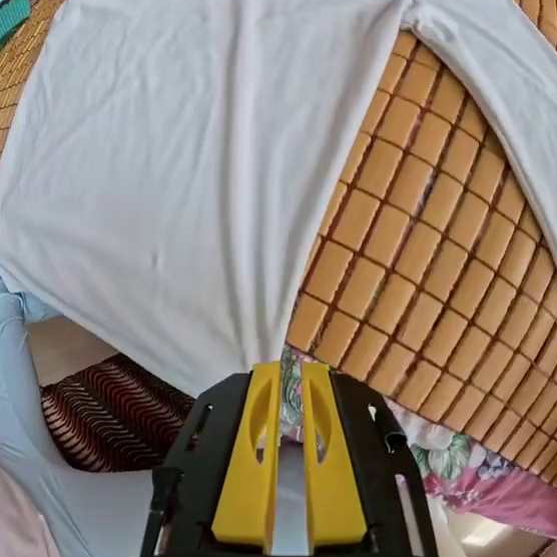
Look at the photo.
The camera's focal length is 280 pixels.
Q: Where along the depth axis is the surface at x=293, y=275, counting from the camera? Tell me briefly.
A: Roughly 24 cm.
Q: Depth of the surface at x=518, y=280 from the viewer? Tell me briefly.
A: Depth: 20 cm.
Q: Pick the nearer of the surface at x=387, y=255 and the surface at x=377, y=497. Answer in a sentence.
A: Pretty sure it's the surface at x=377, y=497.
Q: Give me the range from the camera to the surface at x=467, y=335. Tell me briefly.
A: Maybe 22 cm.
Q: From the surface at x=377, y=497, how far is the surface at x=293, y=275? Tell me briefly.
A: Approximately 20 cm.
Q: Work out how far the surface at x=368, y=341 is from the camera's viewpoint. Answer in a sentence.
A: That's 24 cm.
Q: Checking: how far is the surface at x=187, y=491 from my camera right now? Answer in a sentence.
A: The surface at x=187, y=491 sits about 5 cm away.
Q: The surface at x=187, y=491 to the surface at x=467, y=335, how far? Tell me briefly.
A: Somewhere around 25 cm.
